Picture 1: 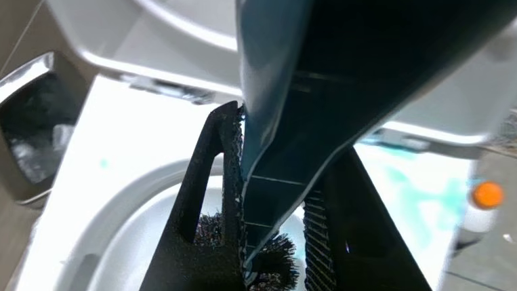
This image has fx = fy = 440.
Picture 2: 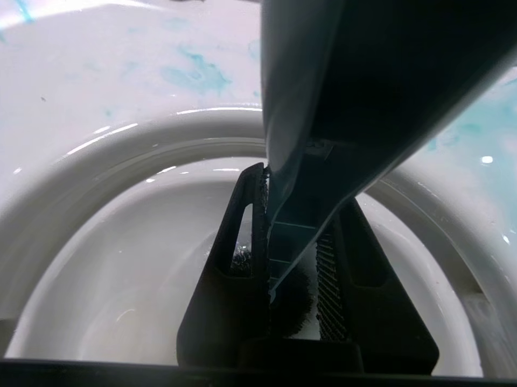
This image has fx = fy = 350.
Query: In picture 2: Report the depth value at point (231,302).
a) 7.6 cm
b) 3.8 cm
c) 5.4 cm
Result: a
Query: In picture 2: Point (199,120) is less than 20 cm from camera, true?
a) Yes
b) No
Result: a
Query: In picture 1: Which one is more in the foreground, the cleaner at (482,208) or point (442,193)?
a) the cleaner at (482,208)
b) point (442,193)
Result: b
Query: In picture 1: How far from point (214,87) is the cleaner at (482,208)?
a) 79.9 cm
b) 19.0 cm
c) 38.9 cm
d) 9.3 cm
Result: c
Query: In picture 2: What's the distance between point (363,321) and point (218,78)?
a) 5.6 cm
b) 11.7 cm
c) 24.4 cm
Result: b
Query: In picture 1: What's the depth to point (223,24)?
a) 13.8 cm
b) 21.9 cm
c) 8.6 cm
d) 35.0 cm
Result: d
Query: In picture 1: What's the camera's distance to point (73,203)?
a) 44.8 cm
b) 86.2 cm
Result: a
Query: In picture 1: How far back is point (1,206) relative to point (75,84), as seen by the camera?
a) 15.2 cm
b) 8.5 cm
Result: a
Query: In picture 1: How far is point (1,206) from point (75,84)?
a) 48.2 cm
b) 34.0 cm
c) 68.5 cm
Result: b
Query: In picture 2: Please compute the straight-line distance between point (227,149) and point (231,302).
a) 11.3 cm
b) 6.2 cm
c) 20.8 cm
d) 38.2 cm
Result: a
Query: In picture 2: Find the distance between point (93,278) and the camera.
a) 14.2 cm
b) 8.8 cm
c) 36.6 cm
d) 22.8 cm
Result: d
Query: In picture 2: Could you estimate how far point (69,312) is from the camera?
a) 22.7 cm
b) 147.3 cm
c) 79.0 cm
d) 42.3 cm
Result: a
